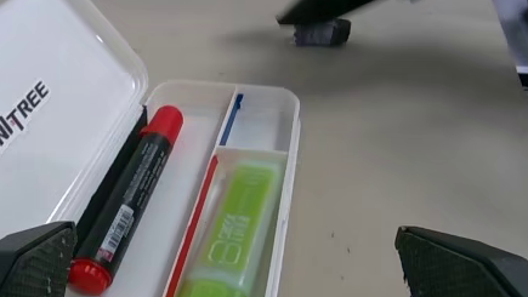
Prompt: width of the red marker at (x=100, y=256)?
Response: 1.6 centimetres.

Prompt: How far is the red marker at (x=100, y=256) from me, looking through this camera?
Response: 19.3 centimetres.

